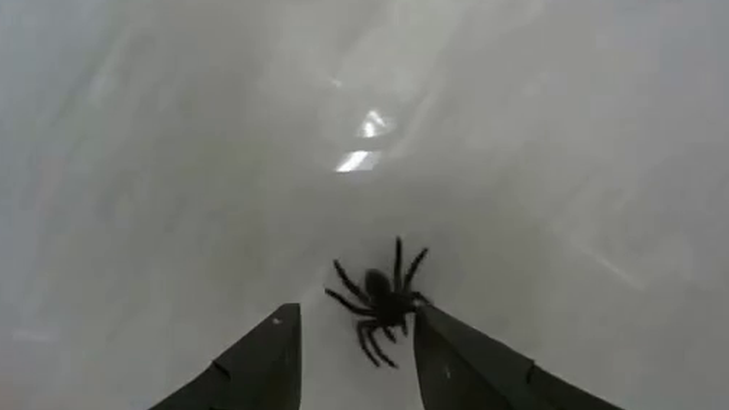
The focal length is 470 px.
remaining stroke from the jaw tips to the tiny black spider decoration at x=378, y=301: 1.9 centimetres
